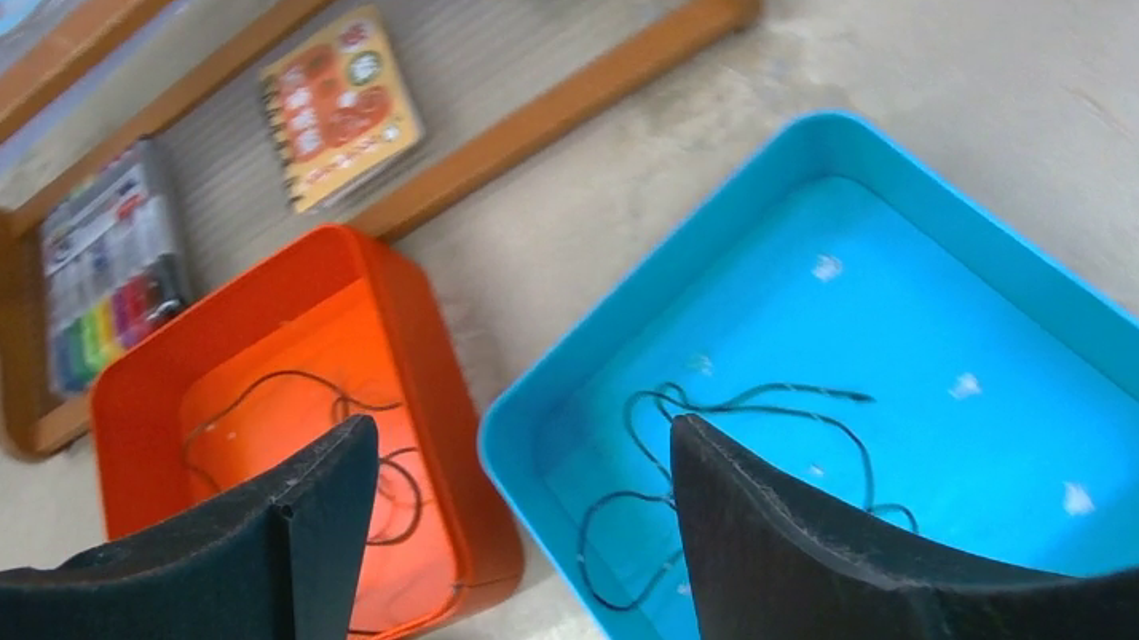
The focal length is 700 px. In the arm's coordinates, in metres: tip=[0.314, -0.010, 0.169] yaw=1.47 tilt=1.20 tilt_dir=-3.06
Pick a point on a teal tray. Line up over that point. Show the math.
Teal tray: pixel (989, 442)
Spot straight below the gripper: (685, 485)
Gap right in the image ≈ 0.111 m
Gap up in the image ≈ 0.011 m
Image right, in the arm's axes = (cos(yaw), sin(yaw)) = (cos(1.47), sin(1.47)) = (0.101, 0.995)
Image up, in the arm's axes = (-sin(yaw), cos(yaw)) = (-0.995, 0.101)
Move = gap right × image right + gap up × image up = 0.111 × (0.101, 0.995) + 0.011 × (-0.995, 0.101) = (0.000, 0.112) m
Target = tip + move = (0.314, -0.010) + (0.000, 0.112) = (0.314, 0.102) m
Distance to move = √(0.000² + 0.112²) = 0.112 m
Lined up to begin with (within 0.02 m)? 0.112 ≥ 0.02, so no
